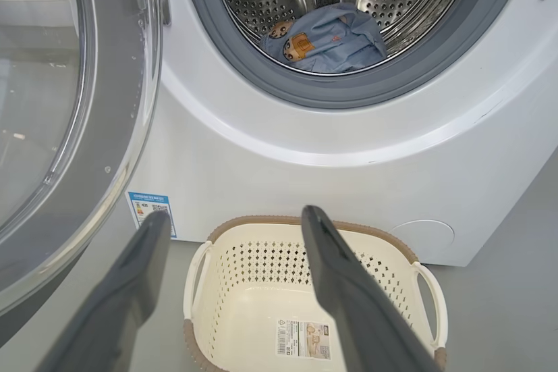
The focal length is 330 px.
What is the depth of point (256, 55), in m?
0.382
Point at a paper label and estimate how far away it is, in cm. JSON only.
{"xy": [301, 335], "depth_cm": 47.4}
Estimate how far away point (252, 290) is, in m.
0.529
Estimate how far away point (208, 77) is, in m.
0.385
